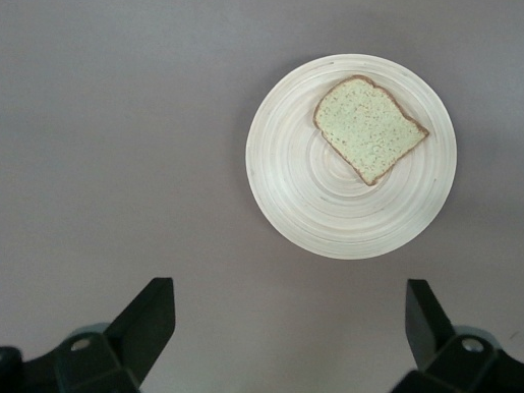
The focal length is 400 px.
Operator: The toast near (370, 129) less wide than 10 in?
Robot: yes
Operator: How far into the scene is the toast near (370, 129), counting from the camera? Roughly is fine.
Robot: 22 in
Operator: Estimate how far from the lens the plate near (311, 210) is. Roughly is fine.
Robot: 24 in
